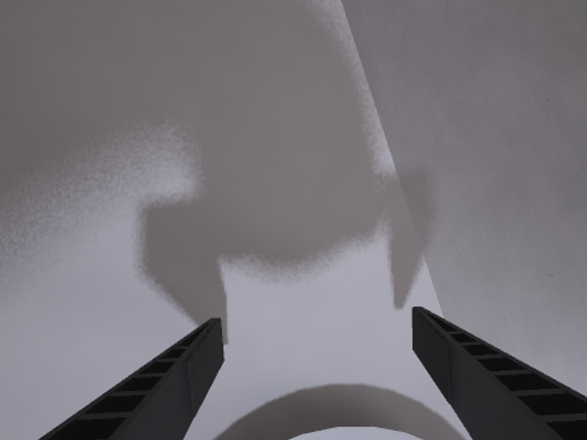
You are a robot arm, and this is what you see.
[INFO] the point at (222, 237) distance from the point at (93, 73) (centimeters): 9.0
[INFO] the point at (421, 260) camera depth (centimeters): 15.8
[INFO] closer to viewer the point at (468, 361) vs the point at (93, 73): point at (468, 361)
